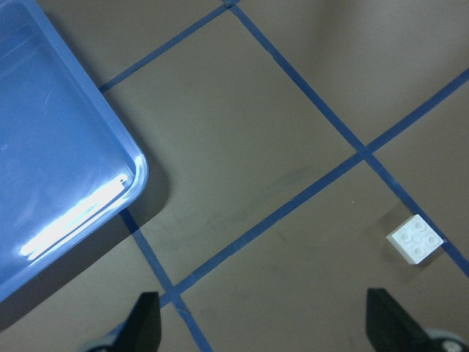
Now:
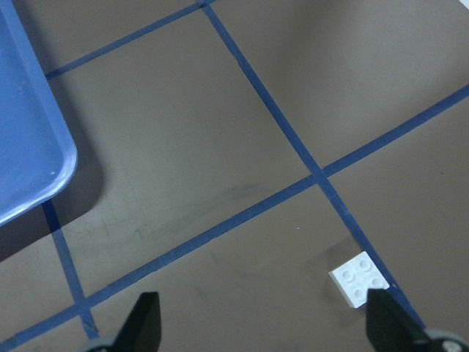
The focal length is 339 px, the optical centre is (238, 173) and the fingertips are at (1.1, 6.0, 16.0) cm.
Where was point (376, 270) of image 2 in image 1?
[430, 230]
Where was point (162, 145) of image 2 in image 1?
[216, 143]
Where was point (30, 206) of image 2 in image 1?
[113, 213]
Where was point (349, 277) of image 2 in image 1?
[408, 238]
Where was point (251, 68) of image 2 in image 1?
[286, 61]
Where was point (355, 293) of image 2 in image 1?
[415, 251]
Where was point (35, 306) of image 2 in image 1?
[130, 299]
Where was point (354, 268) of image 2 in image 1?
[410, 230]
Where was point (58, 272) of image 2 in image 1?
[145, 267]
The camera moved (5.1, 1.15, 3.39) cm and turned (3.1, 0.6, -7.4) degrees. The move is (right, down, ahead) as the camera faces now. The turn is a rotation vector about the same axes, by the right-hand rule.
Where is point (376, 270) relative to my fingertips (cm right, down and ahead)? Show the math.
Match in image 1: (430, 230)
Lens distortion: small
Without the rotation = (430, 230) rotated by (-3.1, -0.6, 7.4) degrees = (418, 273)
Shift in x = 418 - 376 = 42 px
Pixels from centre = 418 - 238 = 180 px
Depth = (focal length · move right - pixels from centre · move ahead) / shift = (339 · 5.1 - 180 · 3.39) / 42 = (1728.9 - 610.2) / 42 = 1118.7 / 42 = 26.6 cm
Right of the camera = (x - centre x) · depth / focal length = (376 - 238) · 26.6 / 339 = 10.8 cm
Down from the camera = (y - centre y) · depth / focal length = (270 - 173) · 26.6 / 339 = 7.6 cm
Offset = (right, down, depth) - fingertips = (10.8, 7.6, 26.6) - (1.1, 6.0, 16.0) = (9.7, 1.6, 10.6) cm
Would the fingertips close on that exact spot? no
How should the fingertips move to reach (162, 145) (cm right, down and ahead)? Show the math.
Match in image 1: (216, 143)
Lens distortion: small
Without the rotation = (216, 143) rotated by (-3.1, -0.6, 7.4) degrees = (215, 159)
Shift in x = 215 - 162 = 53 px
Pixels from centre = 215 - 238 = -23 px
Depth = (focal length · move right - pixels from centre · move ahead) / shift = (339 · 5.1 - (-23) · 3.39) / 53 = (1728.9 - (-77.97)) / 53 = 1806.87 / 53 = 34.1 cm
Right of the camera = (x - centre x) · depth / focal length = (162 - 238) · 34.1 / 339 = -7.6 cm
Down from the camera = (y - centre y) · depth / focal length = (145 - 173) · 34.1 / 339 = -2.8 cm
Offset = (right, down, depth) - fingertips = (-7.6, -2.8, 34.1) - (1.1, 6.0, 16.0) = (-8.7, -8.8, 18.1) cm
Would the fingertips close on that exact spot? no
